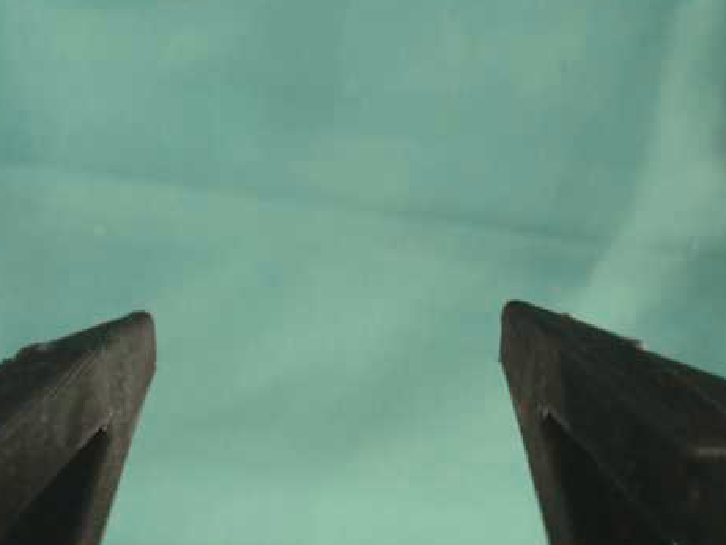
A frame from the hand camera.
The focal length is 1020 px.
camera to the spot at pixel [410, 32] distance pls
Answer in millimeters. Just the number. 354
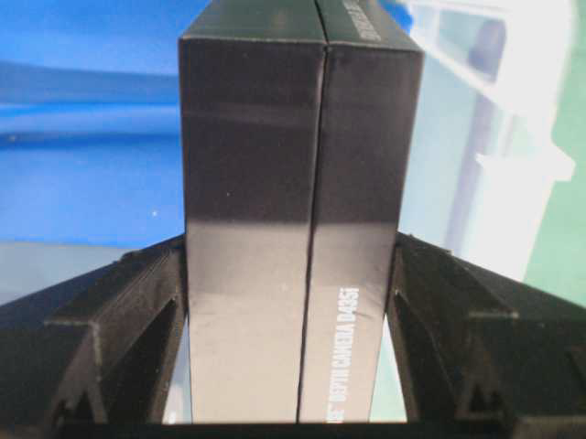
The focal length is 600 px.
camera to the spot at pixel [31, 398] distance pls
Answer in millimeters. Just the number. 80
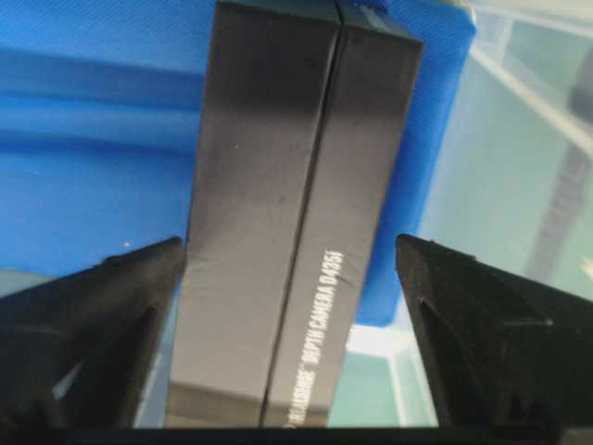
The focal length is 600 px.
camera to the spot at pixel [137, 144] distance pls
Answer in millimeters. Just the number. 250
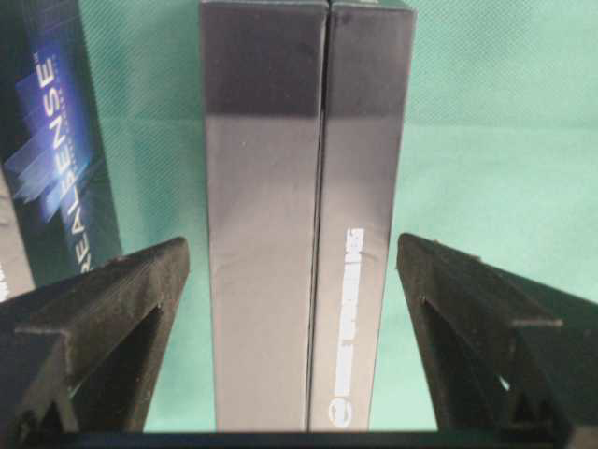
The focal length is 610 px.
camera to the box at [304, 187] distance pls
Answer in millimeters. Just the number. 156
